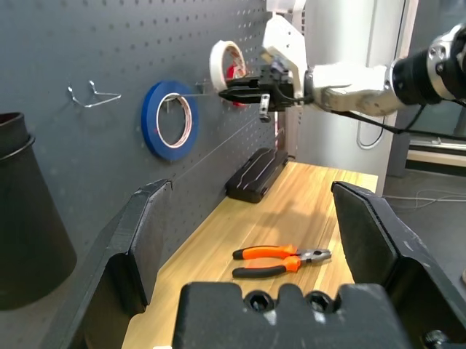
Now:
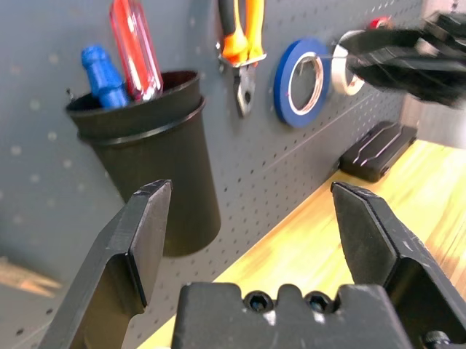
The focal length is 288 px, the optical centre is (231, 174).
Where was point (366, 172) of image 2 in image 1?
[249, 195]
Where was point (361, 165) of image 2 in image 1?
[243, 189]
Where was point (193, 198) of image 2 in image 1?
[31, 238]
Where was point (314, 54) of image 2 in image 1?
[177, 93]
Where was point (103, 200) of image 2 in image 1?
out of view
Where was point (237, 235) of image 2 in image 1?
hidden
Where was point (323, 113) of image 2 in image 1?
[199, 145]
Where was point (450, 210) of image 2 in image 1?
[316, 217]
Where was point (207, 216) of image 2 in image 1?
[55, 256]
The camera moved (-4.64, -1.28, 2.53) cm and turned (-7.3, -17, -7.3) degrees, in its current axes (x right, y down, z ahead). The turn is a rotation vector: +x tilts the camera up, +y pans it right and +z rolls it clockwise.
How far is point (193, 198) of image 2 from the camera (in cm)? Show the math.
Match in image 1: (31, 238)
Lens distortion: small
Corrected for the turn = (31, 238) rotated by (7.3, 17, 7.3) degrees = (137, 177)
Shift in x = 137 - 193 = -56 px
Pixels from centre = 137 - 231 = -94 px
Depth = (focal length * move right - pixels from centre * move ahead) / shift = (288 * (-4.64) - (-94) * 2.53) / (-56) = (-1336.32 - (-237.82)) / (-56) = -1098.5 / (-56) = 19.6 cm
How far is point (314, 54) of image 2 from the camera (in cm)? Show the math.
Match in image 1: (177, 93)
Lens distortion: small
Corrected for the turn = (177, 93) rotated by (7.3, 17, 7.3) degrees = (276, 51)
Shift in x = 276 - 314 = -38 px
Pixels from centre = 276 - 231 = 45 px
Depth = (focal length * move right - pixels from centre * move ahead) / shift = (288 * (-4.64) - 45 * 2.53) / (-38) = (-1336.32 - 113.85) / (-38) = -1450.17 / (-38) = 38.2 cm
